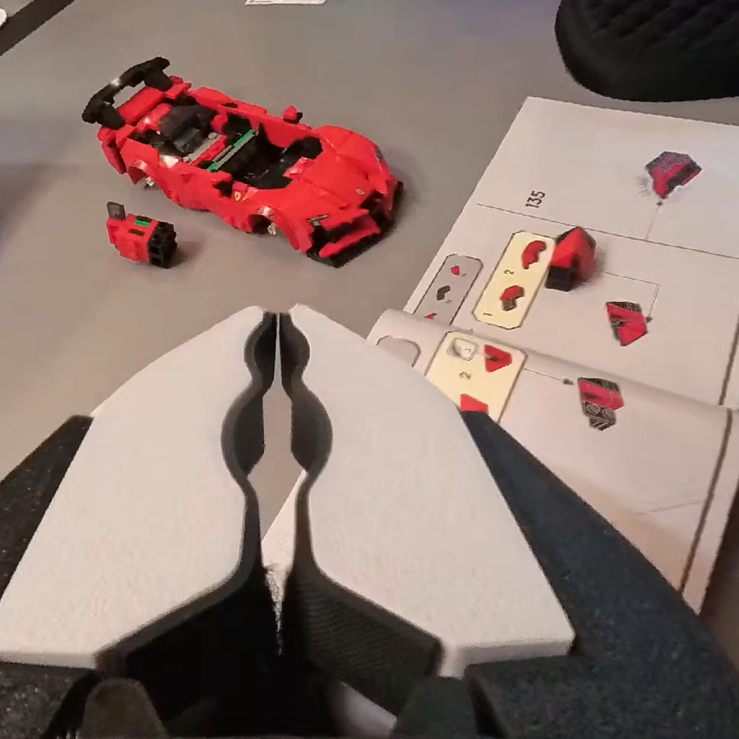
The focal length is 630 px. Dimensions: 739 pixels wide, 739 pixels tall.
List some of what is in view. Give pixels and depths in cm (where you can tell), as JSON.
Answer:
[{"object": "partly built red lego car", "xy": [244, 168]}, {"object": "open instruction booklet", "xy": [664, 338], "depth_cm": 26.0}]

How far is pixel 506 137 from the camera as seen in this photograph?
0.341 m

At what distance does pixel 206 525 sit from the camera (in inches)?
2.98

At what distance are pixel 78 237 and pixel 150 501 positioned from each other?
0.293 metres

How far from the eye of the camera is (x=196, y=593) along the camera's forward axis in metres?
0.068

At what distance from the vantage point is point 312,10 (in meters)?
0.447

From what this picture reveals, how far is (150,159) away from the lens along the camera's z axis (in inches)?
12.27

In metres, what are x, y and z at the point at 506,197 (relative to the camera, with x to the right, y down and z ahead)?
(0.062, -0.083, 0.313)

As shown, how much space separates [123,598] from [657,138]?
0.341 m

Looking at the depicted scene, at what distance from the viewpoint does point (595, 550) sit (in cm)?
7.9

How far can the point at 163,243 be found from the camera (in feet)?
0.957

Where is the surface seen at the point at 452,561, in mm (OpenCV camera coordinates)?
(9, 22, 76)

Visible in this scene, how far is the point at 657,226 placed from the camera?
0.970ft

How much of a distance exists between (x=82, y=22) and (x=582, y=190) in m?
0.422
